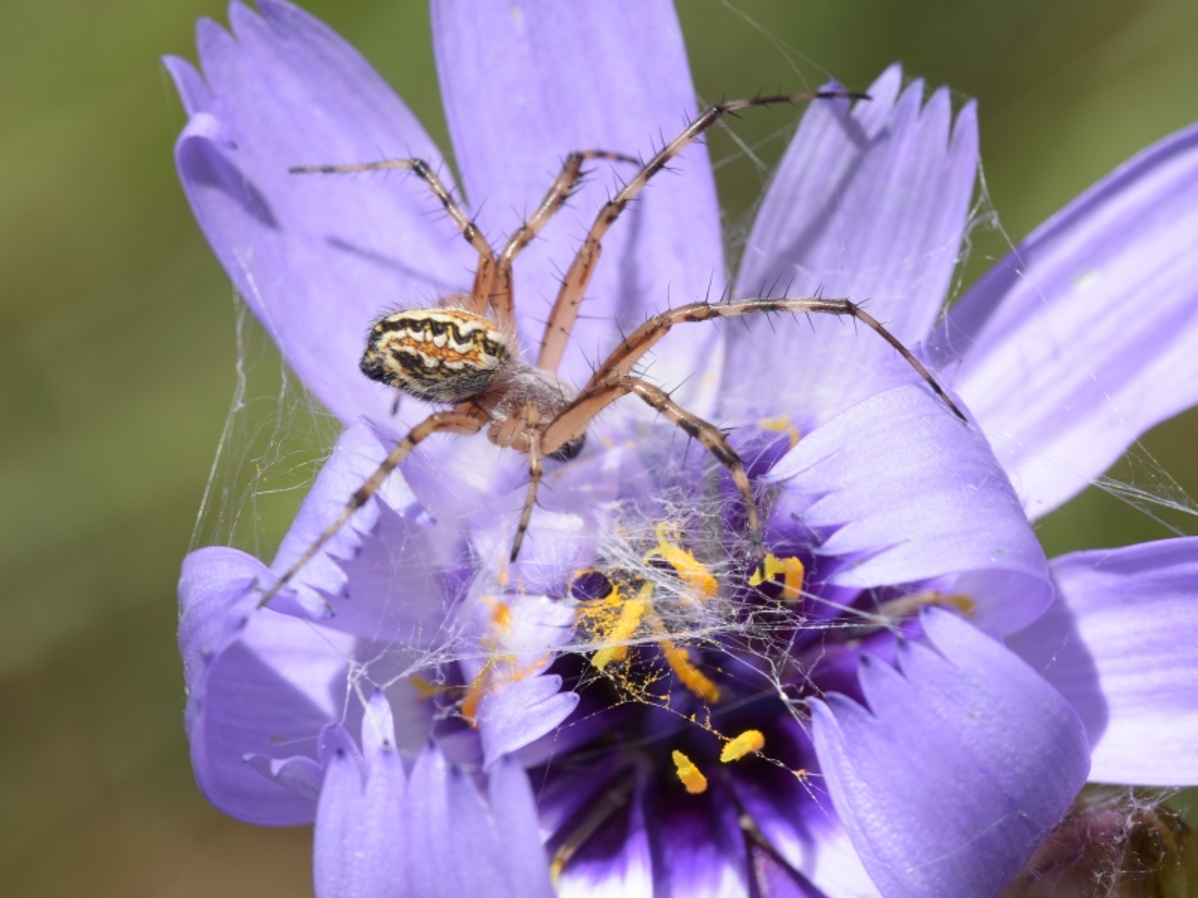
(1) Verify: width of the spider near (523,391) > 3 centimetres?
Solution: Nope.
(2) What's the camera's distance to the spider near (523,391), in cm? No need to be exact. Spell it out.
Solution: Five centimetres.
